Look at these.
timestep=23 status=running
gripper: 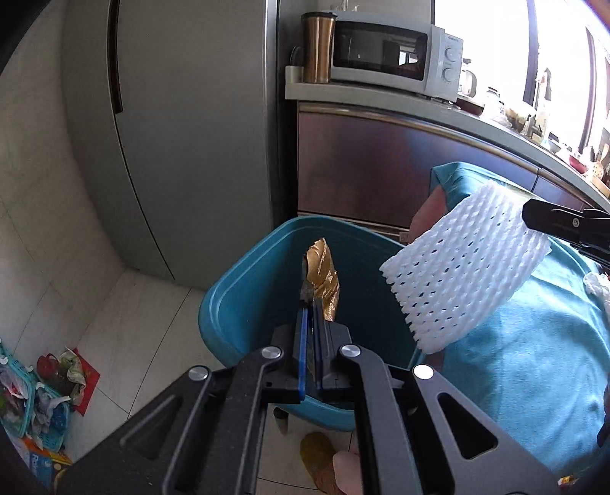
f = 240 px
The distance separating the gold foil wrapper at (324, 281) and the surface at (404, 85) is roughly 68.8cm.
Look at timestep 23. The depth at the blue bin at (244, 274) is 23.0cm.
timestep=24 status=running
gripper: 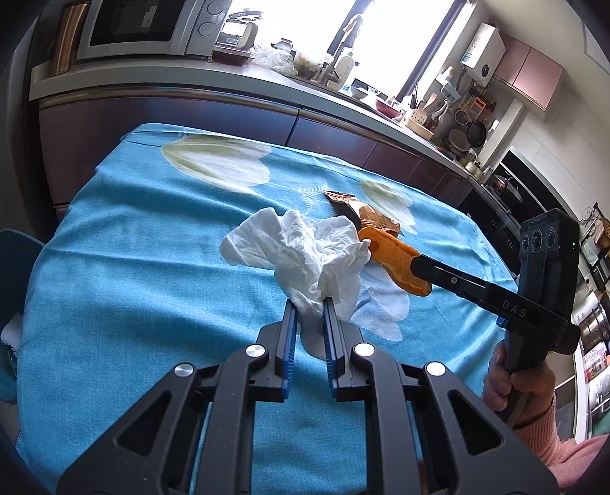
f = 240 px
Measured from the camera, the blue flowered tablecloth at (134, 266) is 14.4cm away.
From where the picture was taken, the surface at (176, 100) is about 39.3cm away.
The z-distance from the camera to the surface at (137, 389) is 9.3cm.
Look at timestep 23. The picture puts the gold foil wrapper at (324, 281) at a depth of 13.6cm.
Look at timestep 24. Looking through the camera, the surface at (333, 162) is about 40.5cm away.
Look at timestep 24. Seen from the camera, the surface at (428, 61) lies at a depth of 117.2cm.
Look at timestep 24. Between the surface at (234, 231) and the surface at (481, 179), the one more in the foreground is the surface at (234, 231).
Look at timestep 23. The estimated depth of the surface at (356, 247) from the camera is 27.6cm.
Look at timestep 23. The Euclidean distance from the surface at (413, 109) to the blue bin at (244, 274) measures 50.4cm.
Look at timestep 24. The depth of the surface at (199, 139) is 29.5cm.
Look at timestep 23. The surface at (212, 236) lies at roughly 70.4cm from the camera.
